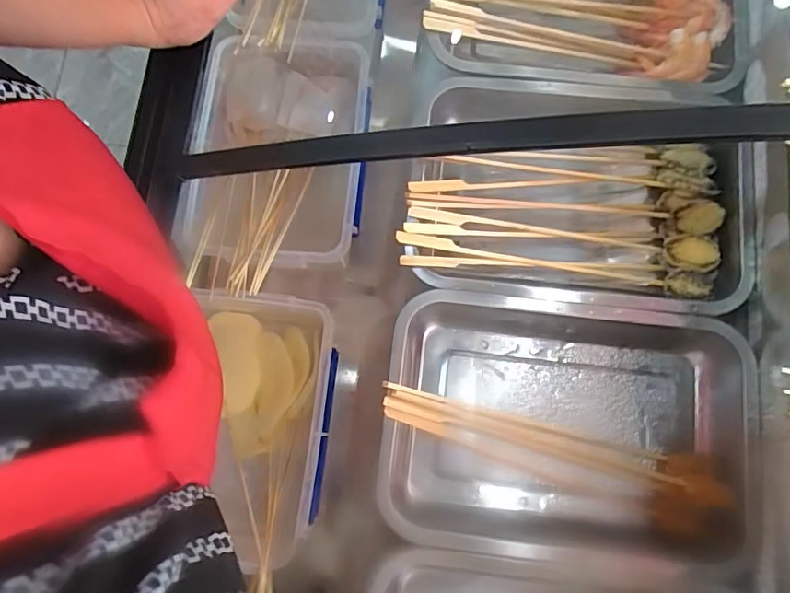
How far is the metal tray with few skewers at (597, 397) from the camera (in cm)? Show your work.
Edges: (380, 437), (758, 437)
Actual span ≈ 34.1 cm
Span in pixels = 758 - 380 = 378 px
Focal length ≈ 530 px
Distance = focal length × actual span / span in pixels = 530 × 34.1 / 378 = 47.8 cm
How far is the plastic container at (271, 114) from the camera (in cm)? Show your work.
Edges: (300, 37), (300, 268)
Actual span ≈ 25.8 cm
Span in pixels = 268 - 37 = 231 px
Distance = focal length × actual span / span in pixels = 530 × 25.8 / 231 = 59.2 cm
